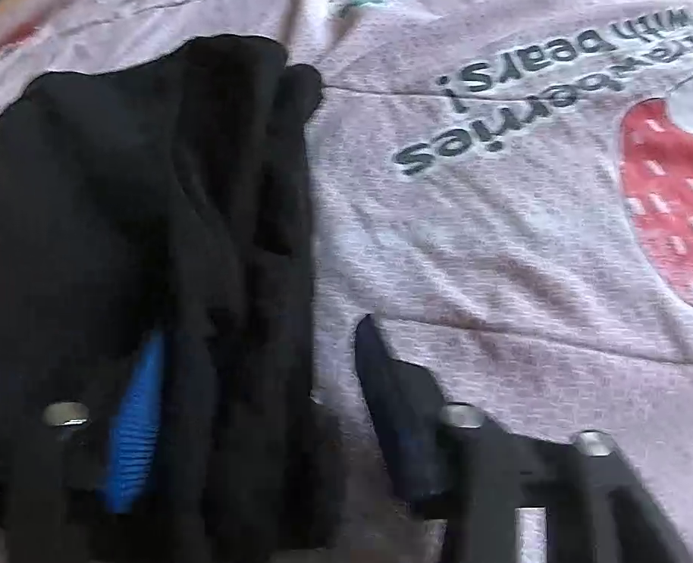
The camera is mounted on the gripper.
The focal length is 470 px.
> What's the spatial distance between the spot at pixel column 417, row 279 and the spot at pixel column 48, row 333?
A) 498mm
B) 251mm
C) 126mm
C
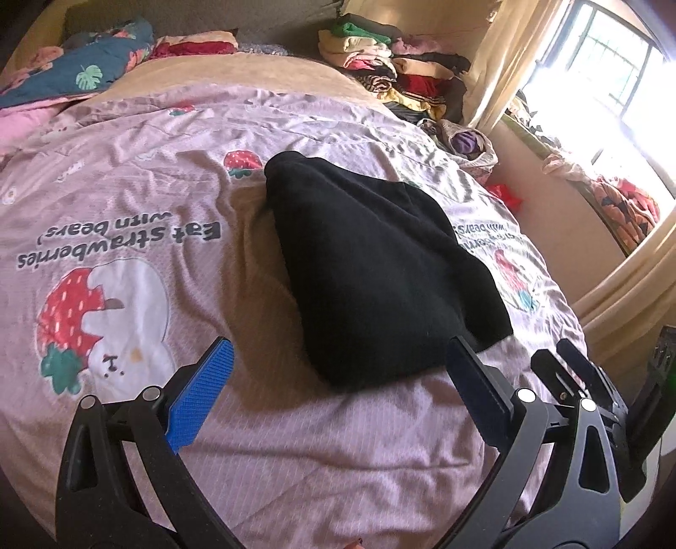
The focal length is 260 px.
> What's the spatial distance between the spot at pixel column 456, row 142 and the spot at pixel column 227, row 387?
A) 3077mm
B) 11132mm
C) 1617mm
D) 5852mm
C
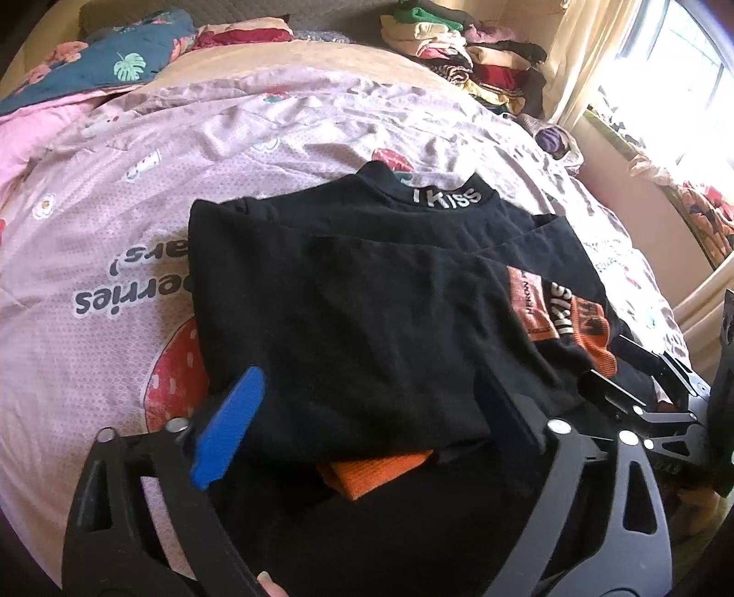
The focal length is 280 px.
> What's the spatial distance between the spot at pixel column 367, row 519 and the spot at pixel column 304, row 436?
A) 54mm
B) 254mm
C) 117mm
A
